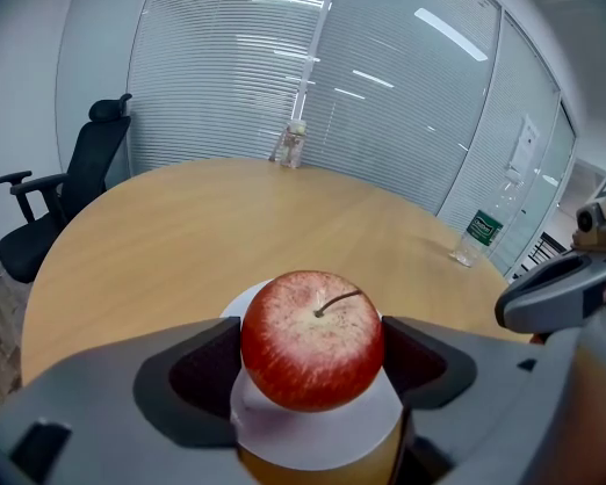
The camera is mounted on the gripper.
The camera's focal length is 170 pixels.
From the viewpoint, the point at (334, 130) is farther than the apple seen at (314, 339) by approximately 0.676 m.
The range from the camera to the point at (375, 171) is 0.856 m.
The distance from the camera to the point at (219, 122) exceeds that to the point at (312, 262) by 0.520 m.
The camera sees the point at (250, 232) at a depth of 0.234 m.
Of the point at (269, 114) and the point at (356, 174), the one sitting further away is the point at (356, 174).
